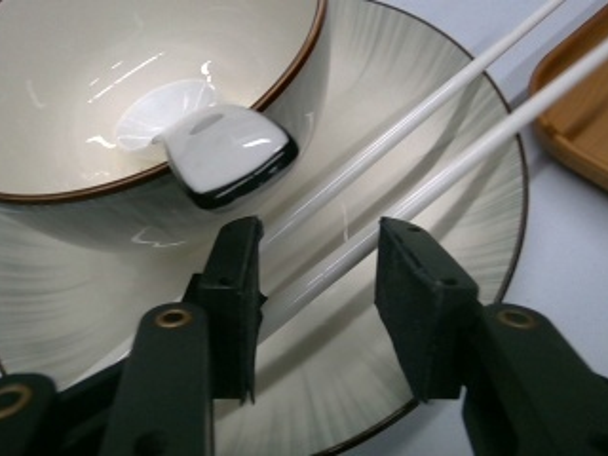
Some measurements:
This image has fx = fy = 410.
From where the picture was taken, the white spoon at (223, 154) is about 6.0 cm away.
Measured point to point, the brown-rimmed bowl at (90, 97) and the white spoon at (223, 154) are 10.7 cm apart.
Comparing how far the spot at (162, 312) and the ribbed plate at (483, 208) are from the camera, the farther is the ribbed plate at (483, 208).
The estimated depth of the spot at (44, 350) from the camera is 12.2 cm.
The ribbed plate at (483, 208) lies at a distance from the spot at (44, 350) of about 14.0 cm.
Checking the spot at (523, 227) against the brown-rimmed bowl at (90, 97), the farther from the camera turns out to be the brown-rimmed bowl at (90, 97).
